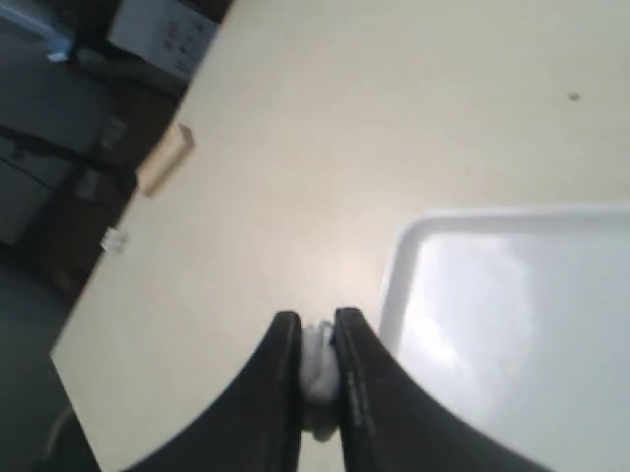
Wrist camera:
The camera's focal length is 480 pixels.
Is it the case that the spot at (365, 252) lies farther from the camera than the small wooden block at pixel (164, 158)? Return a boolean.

false

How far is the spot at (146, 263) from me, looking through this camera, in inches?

25.9 in

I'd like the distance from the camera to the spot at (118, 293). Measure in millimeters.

684 mm

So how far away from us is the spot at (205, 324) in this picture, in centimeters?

50.6 cm

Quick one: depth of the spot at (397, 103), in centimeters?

42.3 cm

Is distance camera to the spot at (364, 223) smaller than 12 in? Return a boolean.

false

